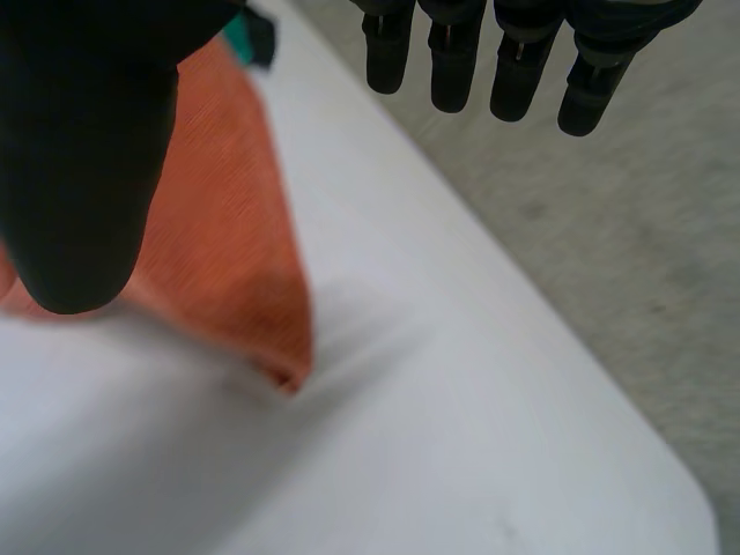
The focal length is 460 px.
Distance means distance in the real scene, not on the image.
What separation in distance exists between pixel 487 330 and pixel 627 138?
1.023ft

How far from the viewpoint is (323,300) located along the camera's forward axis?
0.359 m

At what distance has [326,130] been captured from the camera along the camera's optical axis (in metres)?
0.554

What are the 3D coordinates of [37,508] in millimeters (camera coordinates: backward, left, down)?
(-183, 133, 95)

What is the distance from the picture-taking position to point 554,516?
0.369 m

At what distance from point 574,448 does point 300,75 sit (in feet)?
1.822

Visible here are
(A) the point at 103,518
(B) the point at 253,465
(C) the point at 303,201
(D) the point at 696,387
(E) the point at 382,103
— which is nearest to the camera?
(A) the point at 103,518

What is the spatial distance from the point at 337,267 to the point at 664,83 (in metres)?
0.459

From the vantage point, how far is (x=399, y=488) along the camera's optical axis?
293 mm

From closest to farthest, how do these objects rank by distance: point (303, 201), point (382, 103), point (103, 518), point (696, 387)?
1. point (103, 518)
2. point (303, 201)
3. point (696, 387)
4. point (382, 103)

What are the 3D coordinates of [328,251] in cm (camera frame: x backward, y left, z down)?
(-40.2, 3.3, -2.0)

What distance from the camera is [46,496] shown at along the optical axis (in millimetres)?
186

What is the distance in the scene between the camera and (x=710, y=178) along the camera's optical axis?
528 mm

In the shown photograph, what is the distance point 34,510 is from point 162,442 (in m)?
0.055

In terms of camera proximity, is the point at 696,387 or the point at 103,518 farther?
the point at 696,387

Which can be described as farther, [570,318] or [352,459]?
[570,318]

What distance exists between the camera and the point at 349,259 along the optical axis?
415 millimetres

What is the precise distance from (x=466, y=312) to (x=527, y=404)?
109 millimetres

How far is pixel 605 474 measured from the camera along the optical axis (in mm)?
459

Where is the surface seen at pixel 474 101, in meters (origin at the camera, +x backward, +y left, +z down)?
(-0.663, -0.159, -0.252)

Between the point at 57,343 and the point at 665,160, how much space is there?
0.635m

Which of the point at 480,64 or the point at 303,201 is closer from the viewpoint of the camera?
the point at 303,201

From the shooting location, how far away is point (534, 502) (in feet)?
1.193
